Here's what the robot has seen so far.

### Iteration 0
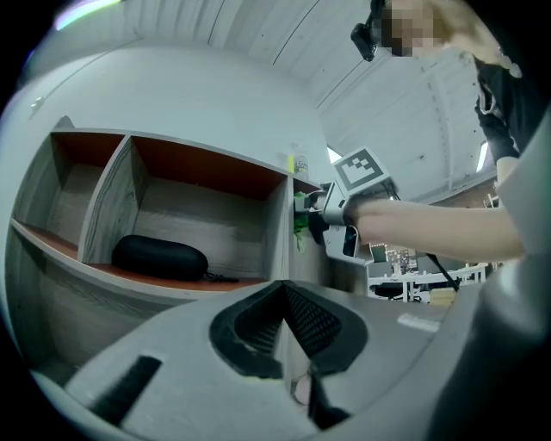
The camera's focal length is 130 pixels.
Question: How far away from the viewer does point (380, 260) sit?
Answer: 1788 millimetres


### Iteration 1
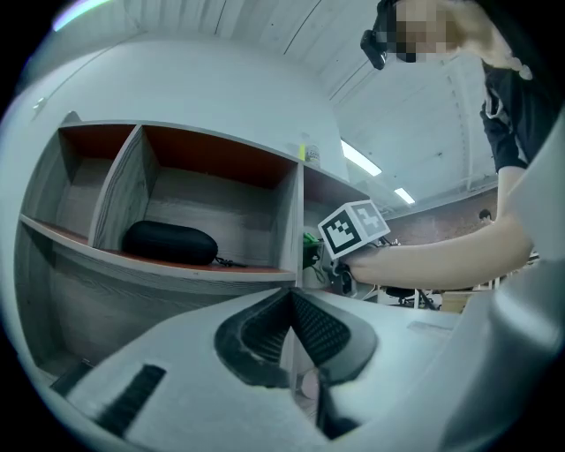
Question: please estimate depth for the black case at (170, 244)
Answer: 163 millimetres

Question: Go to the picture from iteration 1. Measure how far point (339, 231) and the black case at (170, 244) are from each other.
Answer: 254 millimetres

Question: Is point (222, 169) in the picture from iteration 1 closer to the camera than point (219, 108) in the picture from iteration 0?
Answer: Yes

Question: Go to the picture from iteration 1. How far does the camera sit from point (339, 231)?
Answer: 190 millimetres

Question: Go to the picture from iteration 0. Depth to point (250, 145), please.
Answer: 396 millimetres

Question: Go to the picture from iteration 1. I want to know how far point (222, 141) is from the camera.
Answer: 196 millimetres

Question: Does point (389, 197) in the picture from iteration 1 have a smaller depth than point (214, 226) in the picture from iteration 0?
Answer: No

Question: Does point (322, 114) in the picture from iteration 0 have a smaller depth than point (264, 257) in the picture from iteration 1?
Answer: No

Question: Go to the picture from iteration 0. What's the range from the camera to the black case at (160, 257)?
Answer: 149 millimetres

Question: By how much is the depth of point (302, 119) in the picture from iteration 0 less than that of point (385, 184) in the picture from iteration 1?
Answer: 2179 millimetres

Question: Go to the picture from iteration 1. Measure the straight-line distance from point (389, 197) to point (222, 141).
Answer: 4623 millimetres

